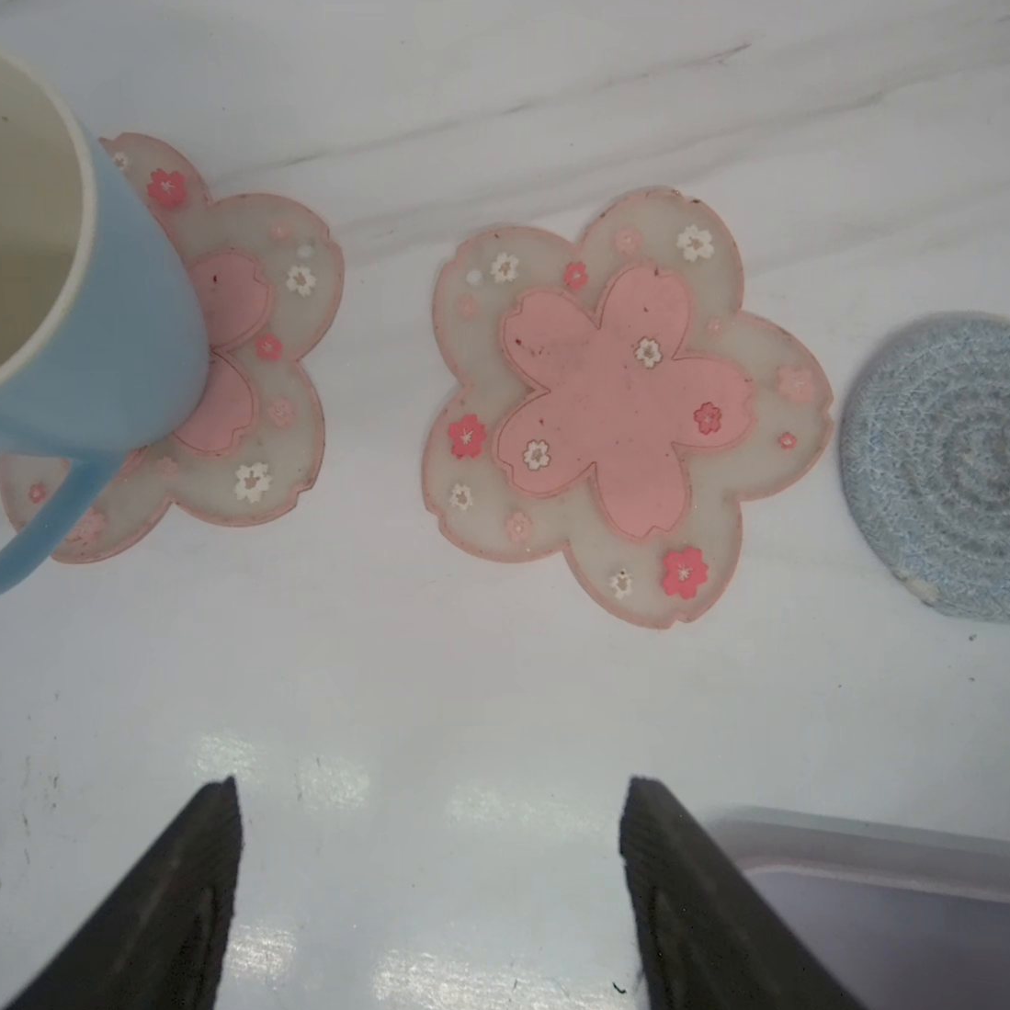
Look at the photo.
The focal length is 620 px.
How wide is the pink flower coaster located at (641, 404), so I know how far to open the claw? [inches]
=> 5.9
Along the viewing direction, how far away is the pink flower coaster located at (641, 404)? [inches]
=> 9.2
